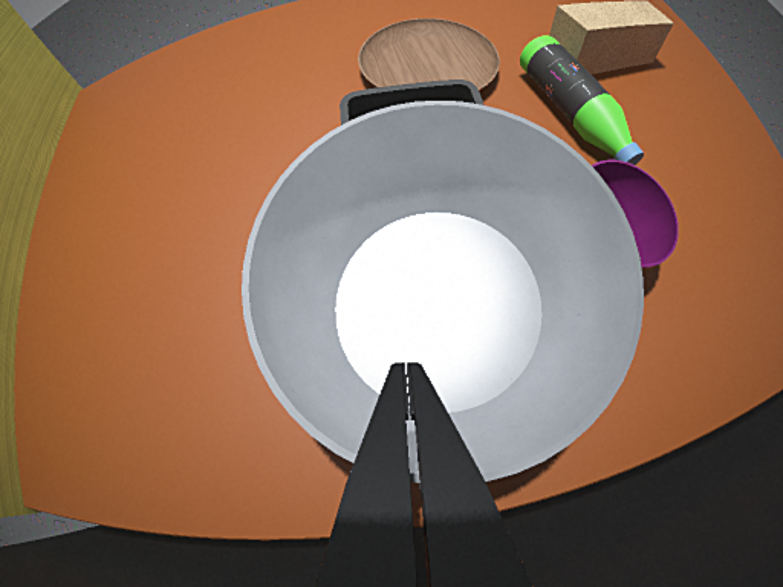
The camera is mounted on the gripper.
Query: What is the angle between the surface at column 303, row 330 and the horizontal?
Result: 68 degrees
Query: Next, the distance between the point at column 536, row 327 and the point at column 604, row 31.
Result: 34.3 cm
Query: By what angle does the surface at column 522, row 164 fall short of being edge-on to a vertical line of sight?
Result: 10 degrees
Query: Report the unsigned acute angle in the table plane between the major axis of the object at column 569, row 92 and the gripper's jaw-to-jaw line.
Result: 67 degrees
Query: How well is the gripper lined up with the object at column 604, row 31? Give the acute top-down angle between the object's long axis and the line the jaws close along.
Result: 24 degrees
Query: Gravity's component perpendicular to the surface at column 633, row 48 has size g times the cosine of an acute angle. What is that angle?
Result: 90 degrees
